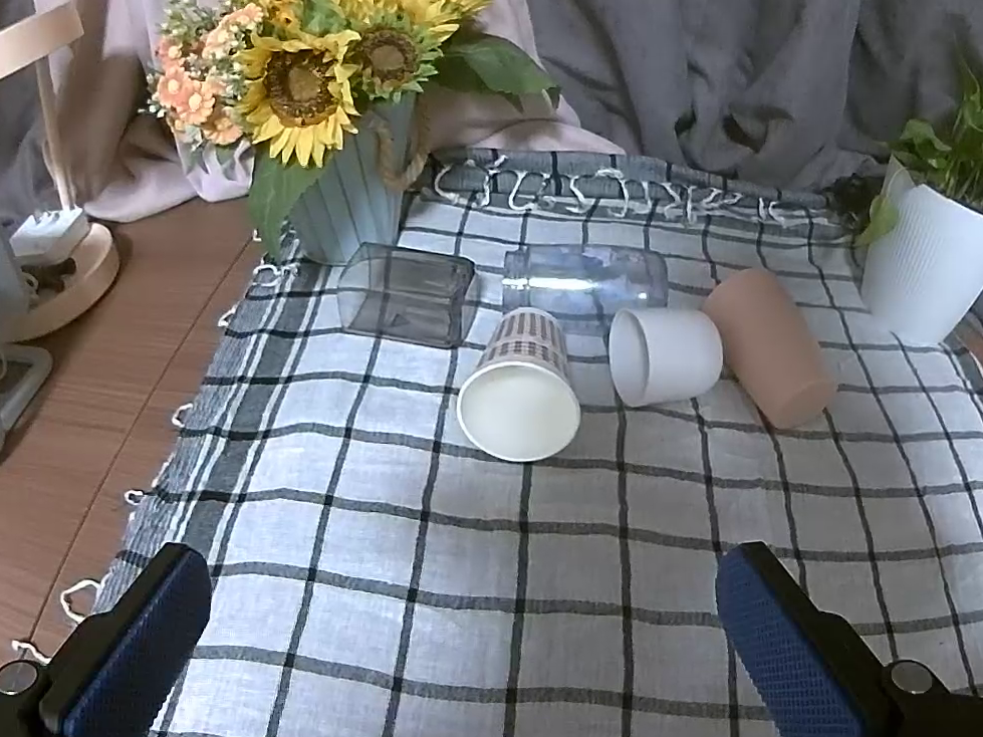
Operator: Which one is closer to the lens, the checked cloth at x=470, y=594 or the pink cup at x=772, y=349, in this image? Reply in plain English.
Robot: Between the checked cloth at x=470, y=594 and the pink cup at x=772, y=349, the one more in the foreground is the checked cloth.
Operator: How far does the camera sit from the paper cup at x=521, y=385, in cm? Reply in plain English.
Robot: The depth of the paper cup at x=521, y=385 is 36.2 cm.
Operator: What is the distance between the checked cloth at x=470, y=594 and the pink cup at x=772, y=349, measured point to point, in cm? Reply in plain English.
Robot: Measured point to point, the checked cloth at x=470, y=594 and the pink cup at x=772, y=349 are 26.2 cm apart.
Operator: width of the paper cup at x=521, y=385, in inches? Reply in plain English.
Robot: A grasp on the paper cup at x=521, y=385 requires a jaw opening of about 2.7 in.
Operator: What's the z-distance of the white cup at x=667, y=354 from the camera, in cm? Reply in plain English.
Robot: Relative to the camera, the white cup at x=667, y=354 sits at a depth of 38.7 cm.
